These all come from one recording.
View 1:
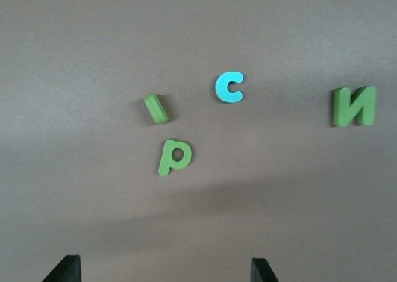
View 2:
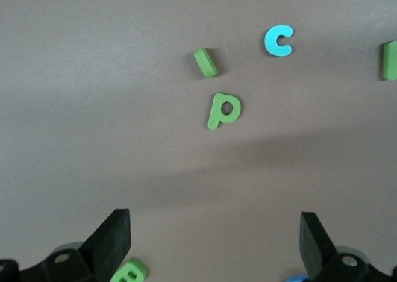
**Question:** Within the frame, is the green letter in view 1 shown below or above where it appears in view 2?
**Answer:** below

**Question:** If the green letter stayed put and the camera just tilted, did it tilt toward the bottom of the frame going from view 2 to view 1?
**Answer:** no

